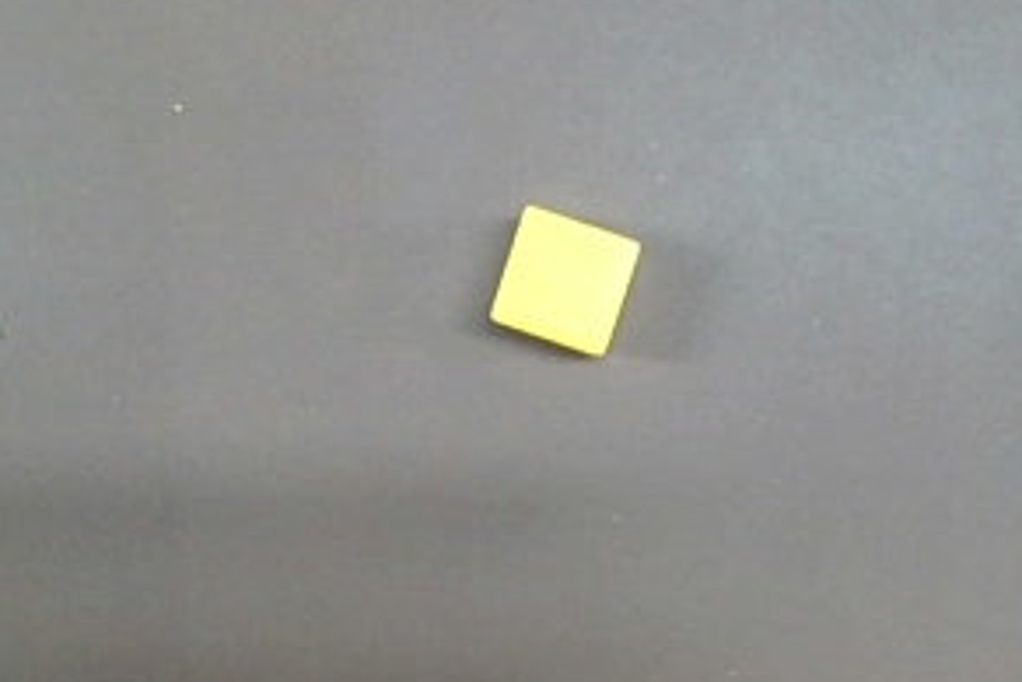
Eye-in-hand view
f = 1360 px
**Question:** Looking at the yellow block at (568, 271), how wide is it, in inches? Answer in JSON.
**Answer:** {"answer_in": 2.0}

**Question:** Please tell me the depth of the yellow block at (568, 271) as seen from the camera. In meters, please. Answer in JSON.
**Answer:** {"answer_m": 0.575}

